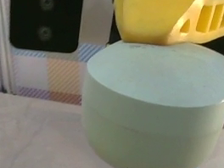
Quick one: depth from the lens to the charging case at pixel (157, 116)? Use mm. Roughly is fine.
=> 77
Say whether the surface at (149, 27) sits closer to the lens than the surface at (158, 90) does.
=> No
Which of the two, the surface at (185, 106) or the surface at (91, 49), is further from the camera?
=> surface at (91, 49)
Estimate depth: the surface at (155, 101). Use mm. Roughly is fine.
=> 77
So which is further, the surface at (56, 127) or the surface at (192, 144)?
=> surface at (56, 127)
